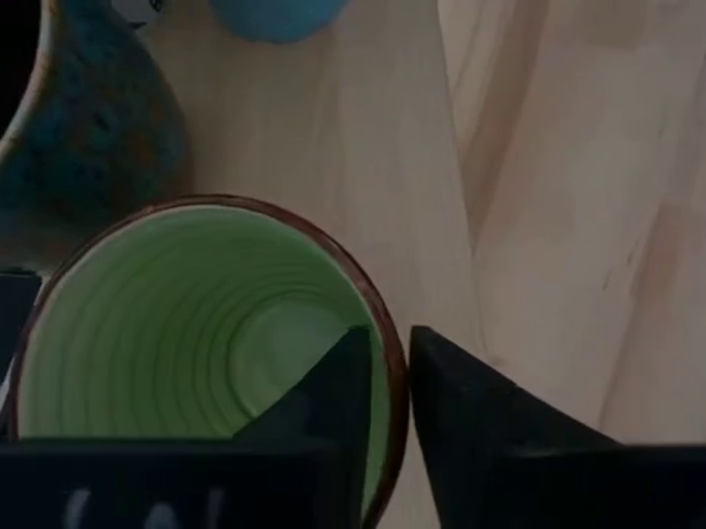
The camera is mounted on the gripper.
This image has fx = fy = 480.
The z-distance from the camera to the spot at pixel (393, 309) is 19.5 cm.
The green mug seen at (197, 346) lies at roughly 14.5 cm from the camera.
Seen from the camera, the spot at pixel (3, 265) lies at a depth of 12.7 cm.
